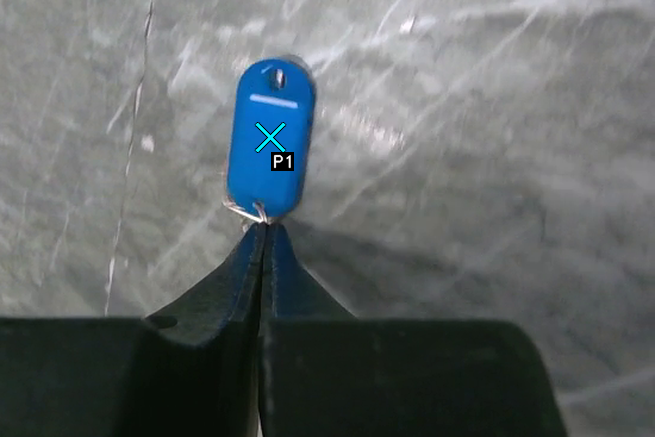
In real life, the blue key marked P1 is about 1.8 inches long.
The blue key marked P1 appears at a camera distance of 5.4 inches.
